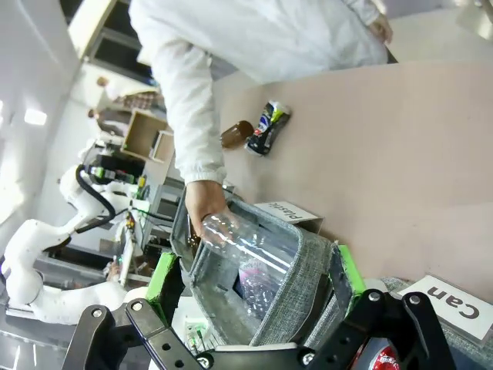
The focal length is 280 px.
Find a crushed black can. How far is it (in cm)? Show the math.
Pixel: (276, 115)
Edge pixels: (255, 153), (281, 104)
Apparent span = sqrt((281 - 255)**2 + (153 - 104)**2) = 55 px
Real span ~ 13.2 cm
Distance from the camera = focal length * real span / apparent span = 280 * 13.2 / 55 = 67.2 cm
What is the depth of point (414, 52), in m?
1.178
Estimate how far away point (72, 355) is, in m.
0.065
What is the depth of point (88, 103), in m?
4.700
